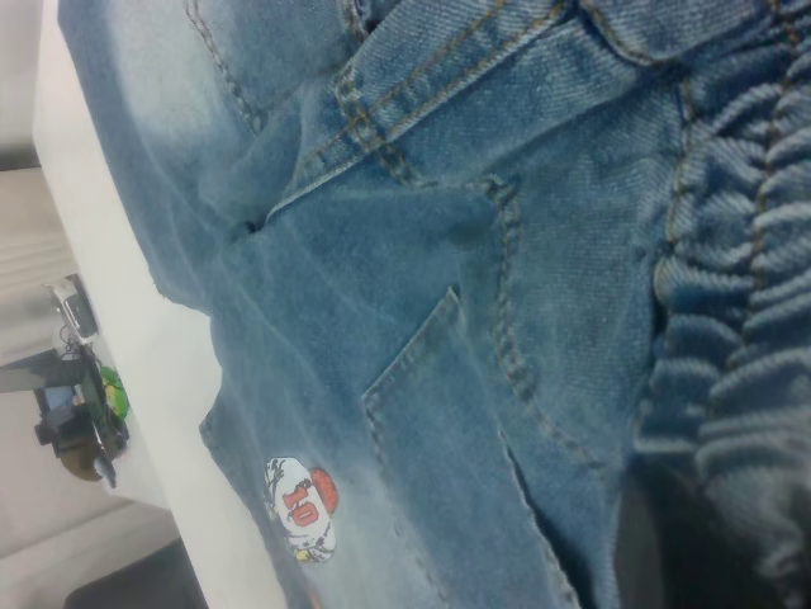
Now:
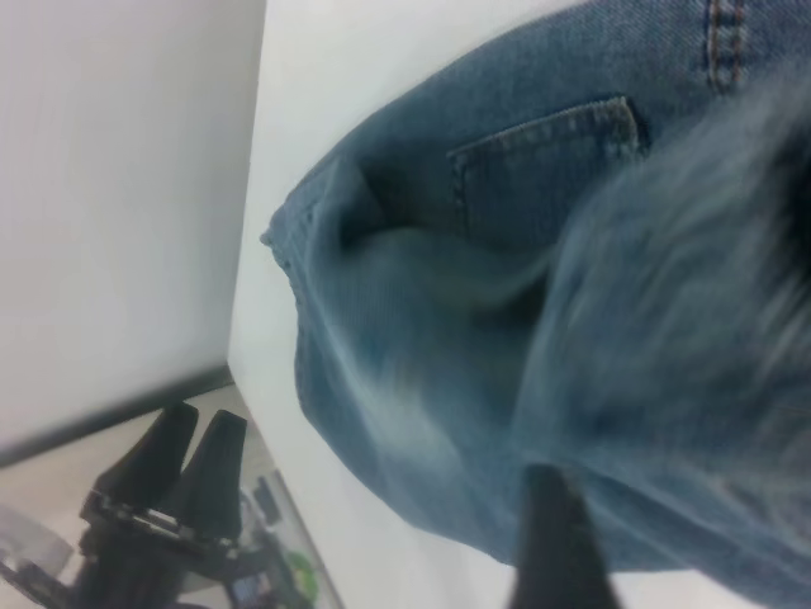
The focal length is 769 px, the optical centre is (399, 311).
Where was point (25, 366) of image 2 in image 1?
out of view
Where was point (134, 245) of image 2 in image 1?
out of view
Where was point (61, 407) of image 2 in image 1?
out of view
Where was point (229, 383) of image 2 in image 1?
[39, 166]
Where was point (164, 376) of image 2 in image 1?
out of view
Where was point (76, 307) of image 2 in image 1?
out of view
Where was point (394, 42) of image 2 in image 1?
out of view
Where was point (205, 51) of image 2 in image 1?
out of view
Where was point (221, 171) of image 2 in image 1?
out of view
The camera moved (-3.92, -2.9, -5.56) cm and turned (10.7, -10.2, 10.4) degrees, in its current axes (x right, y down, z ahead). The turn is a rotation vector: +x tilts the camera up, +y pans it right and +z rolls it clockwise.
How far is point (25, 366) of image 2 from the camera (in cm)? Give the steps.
In image 1: out of view, so can't triangulate
Depth ≈ 85.0 cm
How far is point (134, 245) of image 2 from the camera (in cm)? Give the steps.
In image 1: out of view, so can't triangulate
Depth ≈ 74.7 cm
